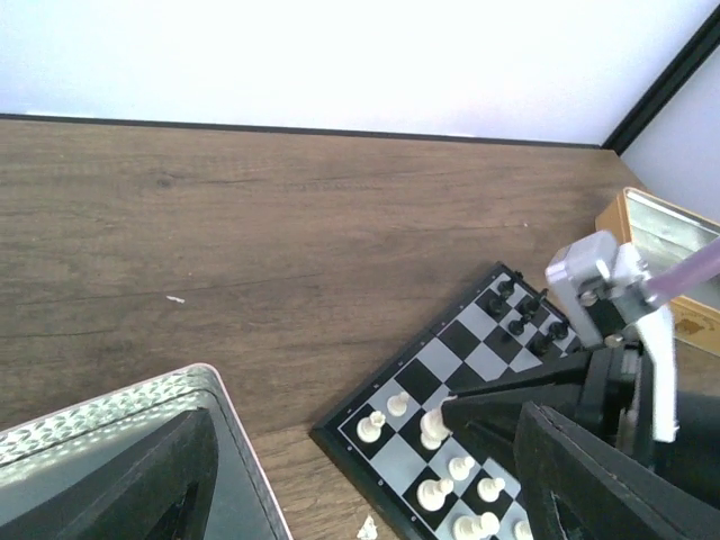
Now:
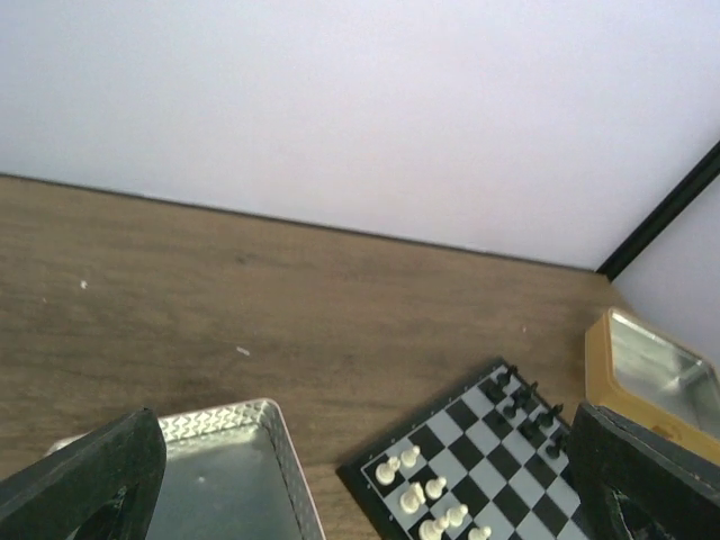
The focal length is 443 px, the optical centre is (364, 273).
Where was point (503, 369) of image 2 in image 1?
[505, 277]
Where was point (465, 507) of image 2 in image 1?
[471, 457]
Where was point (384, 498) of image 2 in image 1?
[370, 460]
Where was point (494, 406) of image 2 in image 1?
[497, 323]
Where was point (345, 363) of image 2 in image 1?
[310, 296]
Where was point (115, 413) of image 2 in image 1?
[2, 407]
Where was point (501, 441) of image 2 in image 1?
[508, 365]
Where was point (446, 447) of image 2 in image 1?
[442, 383]
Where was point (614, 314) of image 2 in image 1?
[630, 195]
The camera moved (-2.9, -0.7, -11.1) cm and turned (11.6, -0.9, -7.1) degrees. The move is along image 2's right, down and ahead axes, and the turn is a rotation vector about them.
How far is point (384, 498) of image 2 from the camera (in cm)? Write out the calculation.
In image 1: (370, 460)
Lens distortion: small
With the camera's turn undone = (370, 460) rotated by (-11.6, 0.9, 7.1) degrees = (346, 577)
Shift in y = 577 − 498 = 79 px
Pixels from centre = 577 − 273 = 304 px
Depth = (focal length × move down − pixels from centre × move ahead) / shift = (443 × (-0.7) − 304 × (-11.1)) / 79 = (-310.1 − (-3374.4)) / 79 = 3064.3 / 79 = 38.8 cm
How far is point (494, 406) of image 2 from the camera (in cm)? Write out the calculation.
In image 1: (497, 323)
Lens distortion: small
With the camera's turn undone = (497, 323) rotated by (-11.6, 0.9, 7.1) degrees = (498, 435)
Shift in y = 435 − 406 = 29 px
Pixels from centre = 435 − 273 = 162 px
Depth = (focal length × move down − pixels from centre × move ahead) / shift = (443 × (-0.7) − 162 × (-11.1)) / 29 = (-310.1 − (-1798.2)) / 29 = 1488.1 / 29 = 51.3 cm
